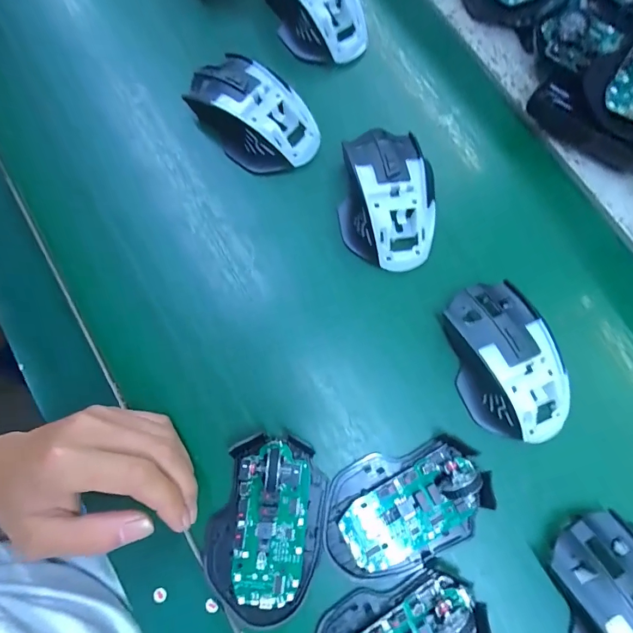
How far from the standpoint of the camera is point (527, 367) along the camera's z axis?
0.27 metres

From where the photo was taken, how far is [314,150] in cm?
33.0

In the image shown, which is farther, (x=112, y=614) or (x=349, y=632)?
(x=112, y=614)

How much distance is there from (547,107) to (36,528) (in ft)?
1.53

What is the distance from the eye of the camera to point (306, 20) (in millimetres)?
344

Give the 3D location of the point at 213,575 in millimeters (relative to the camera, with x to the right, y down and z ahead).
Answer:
(-67, 169, 260)

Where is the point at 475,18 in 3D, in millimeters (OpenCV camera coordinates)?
(149, -278, 372)

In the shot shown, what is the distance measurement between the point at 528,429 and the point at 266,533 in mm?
192

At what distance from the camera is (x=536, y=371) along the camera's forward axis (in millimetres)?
269

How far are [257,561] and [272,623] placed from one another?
0.125ft

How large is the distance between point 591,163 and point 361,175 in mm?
207

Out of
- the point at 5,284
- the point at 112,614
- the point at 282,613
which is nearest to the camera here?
the point at 282,613

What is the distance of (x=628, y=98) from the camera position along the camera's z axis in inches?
12.48

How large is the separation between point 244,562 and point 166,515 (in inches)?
2.86

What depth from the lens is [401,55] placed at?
1.159ft

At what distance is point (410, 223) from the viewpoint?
30.2 centimetres

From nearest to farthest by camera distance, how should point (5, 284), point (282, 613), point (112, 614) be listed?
point (282, 613), point (5, 284), point (112, 614)

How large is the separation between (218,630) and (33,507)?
140 mm

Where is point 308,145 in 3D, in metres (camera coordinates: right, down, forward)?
(-0.006, -0.140, 0.326)

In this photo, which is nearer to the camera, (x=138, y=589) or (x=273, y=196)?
(x=138, y=589)

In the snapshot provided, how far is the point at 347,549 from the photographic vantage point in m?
0.27

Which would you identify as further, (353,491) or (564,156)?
(564,156)

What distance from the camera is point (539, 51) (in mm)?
345
